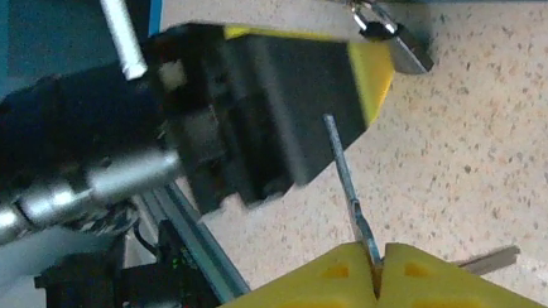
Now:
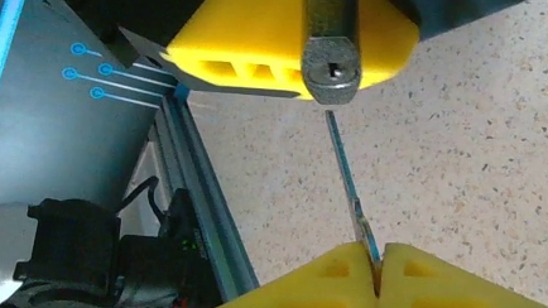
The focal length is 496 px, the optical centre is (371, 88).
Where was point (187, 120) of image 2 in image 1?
hidden
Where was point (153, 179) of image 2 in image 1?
[137, 221]
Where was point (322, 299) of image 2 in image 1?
on the gripper
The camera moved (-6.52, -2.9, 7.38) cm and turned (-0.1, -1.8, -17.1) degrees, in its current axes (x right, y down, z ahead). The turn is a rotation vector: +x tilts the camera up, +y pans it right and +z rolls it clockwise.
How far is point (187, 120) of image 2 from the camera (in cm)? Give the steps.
Same point in image 1: hidden, so can't triangulate
Depth ≈ 64.3 cm
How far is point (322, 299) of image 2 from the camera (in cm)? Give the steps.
Same point in image 1: it moves with the camera, so can't triangulate
Depth ≈ 7.1 cm
